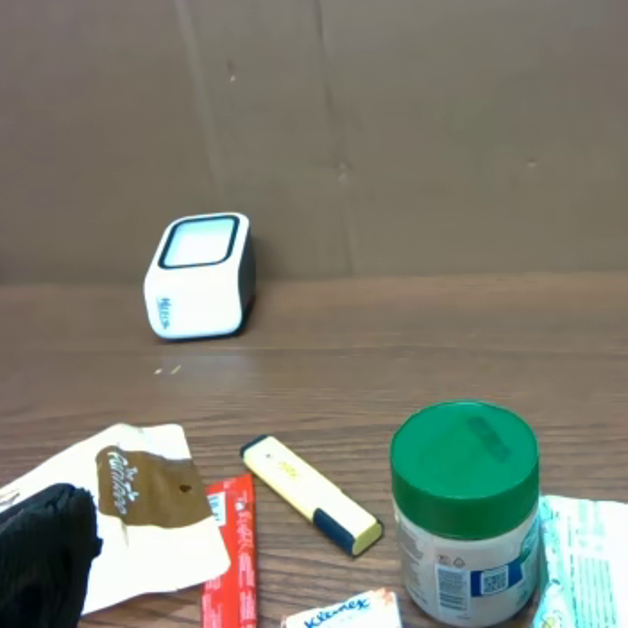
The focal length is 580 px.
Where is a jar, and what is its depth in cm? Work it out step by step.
Position in the image: (462, 449)
Opposite edges: (396, 513), (535, 513)
Apparent size = 535 - 396 = 139 px
True size ≈ 5.8 cm
Distance = focal length * true size / apparent size = 580 * 5.8 / 139 = 24.2 cm
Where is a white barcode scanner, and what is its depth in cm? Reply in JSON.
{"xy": [199, 276], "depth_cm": 53.2}
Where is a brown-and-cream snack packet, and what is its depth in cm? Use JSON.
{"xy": [133, 466], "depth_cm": 35.3}
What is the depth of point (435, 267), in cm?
63.5
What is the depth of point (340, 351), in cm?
50.9
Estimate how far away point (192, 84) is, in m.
0.60
